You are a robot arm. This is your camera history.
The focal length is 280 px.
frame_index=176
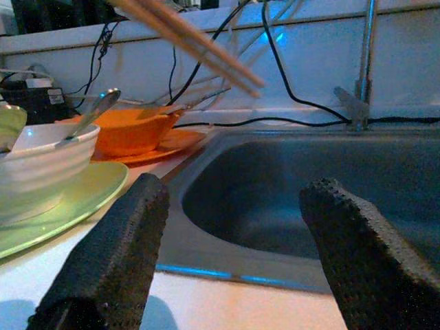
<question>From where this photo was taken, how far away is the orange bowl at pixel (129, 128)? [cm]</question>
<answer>36.8 centimetres</answer>
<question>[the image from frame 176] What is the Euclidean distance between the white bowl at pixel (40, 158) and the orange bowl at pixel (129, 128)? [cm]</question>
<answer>17.4 centimetres</answer>
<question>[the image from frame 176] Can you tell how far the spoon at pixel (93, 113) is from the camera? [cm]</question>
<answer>21.0 centimetres</answer>
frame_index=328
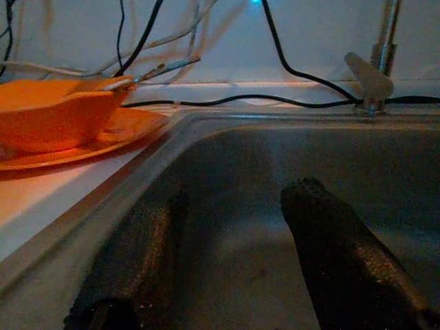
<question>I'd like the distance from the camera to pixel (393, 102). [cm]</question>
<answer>39.2 centimetres</answer>
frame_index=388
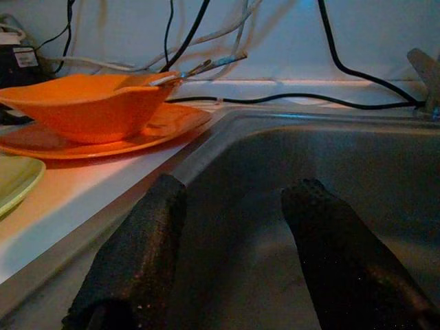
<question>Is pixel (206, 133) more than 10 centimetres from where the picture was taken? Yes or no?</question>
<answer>yes</answer>
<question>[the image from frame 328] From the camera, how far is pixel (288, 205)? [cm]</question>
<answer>9.7 centimetres</answer>
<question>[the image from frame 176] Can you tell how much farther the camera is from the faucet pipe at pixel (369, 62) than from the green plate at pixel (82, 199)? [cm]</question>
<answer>19.0 centimetres</answer>
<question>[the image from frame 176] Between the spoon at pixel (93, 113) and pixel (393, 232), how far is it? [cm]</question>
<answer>20.8 centimetres</answer>
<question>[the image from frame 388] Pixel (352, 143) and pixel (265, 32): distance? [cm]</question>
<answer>20.8 centimetres</answer>
